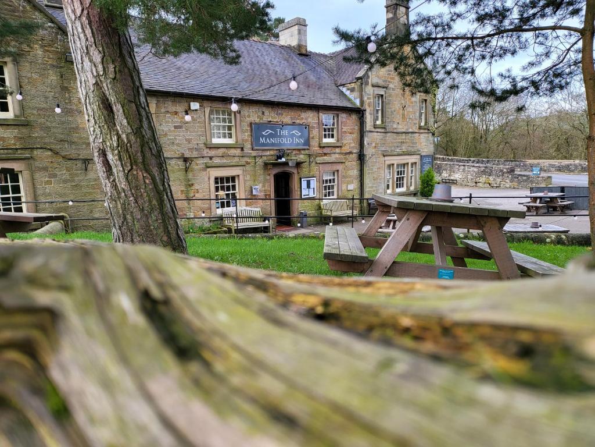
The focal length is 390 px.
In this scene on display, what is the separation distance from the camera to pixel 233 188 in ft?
48.0

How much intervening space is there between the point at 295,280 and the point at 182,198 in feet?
42.0

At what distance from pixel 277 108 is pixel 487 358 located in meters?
15.5

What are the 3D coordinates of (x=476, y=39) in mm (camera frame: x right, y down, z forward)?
(3006, -3084, 6621)

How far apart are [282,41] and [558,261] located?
1728cm

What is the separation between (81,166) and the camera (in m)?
11.5

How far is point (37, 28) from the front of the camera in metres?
9.40

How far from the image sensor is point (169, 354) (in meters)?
0.56

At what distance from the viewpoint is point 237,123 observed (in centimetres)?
1427

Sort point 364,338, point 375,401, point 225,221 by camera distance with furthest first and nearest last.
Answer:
point 225,221 > point 364,338 > point 375,401

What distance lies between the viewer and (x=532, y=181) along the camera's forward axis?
83.4ft

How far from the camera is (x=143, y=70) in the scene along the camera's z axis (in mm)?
12844

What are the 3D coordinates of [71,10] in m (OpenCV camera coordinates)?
(-2.37, -2.23, 4.12)

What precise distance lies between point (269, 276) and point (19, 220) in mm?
6697

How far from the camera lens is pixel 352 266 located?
434 cm

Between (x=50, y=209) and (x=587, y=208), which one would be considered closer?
(x=50, y=209)

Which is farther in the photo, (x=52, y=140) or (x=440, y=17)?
(x=52, y=140)

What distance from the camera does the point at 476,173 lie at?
1126 inches

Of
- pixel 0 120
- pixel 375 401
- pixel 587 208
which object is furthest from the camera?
pixel 587 208

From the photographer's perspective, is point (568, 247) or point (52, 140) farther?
point (52, 140)

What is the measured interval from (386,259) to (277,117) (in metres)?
11.9

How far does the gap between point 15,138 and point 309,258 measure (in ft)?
29.4

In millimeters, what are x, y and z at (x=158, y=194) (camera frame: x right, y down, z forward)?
(-1484, -307, 4195)
